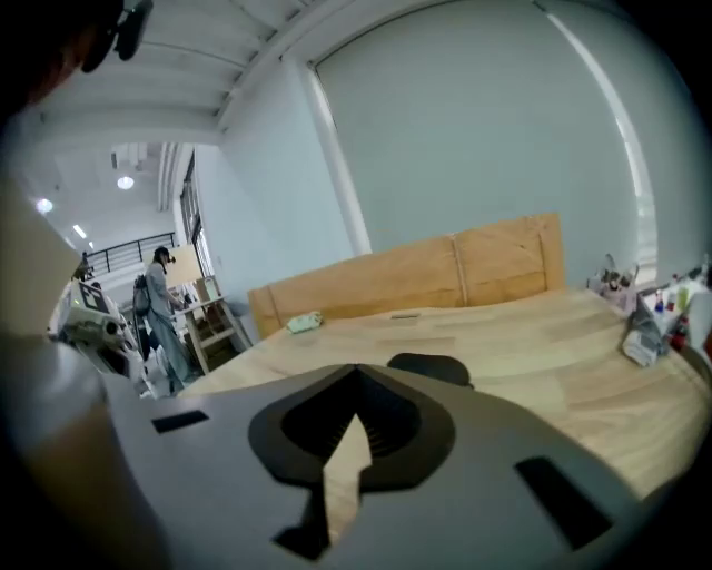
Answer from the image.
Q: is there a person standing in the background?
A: Yes, someone is standing off to the left in the background.
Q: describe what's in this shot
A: A fisheye view over a grey gripper shows a light wood tabletop with a small pale green item, a long tan padded piece along the back and clutter on the right, with a person standing in a bright white room beyond.
Q: distance from camera to pixel [357, 320], in inches? A rough figure will do.
A: 29 inches
Q: Is the gap between the camera and pixel [333, 135] smaller than 50 inches?
A: yes
Q: Measure the straight-line distance from pixel [215, 210] to the case seen at [428, 369]. Answer in inches. A rough figure will do.
A: 92 inches
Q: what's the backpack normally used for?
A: Carrying belongings on your back
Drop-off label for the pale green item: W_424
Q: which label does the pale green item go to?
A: W_424
